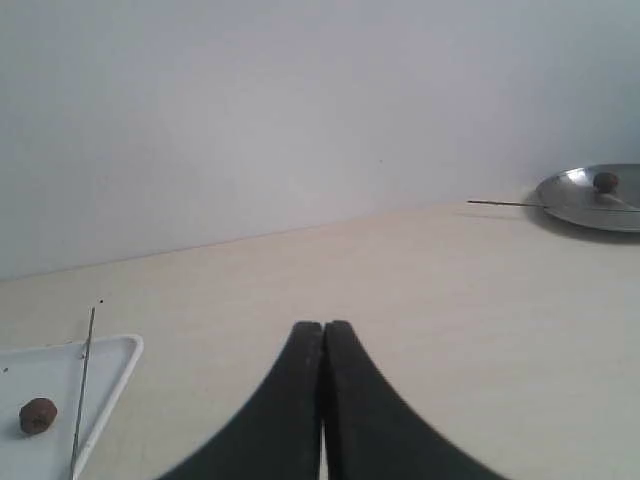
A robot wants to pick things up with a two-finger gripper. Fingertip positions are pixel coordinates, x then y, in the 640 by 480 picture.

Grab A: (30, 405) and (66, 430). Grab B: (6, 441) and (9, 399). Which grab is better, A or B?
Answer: A

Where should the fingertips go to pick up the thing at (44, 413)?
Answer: [[15, 440], [68, 405]]

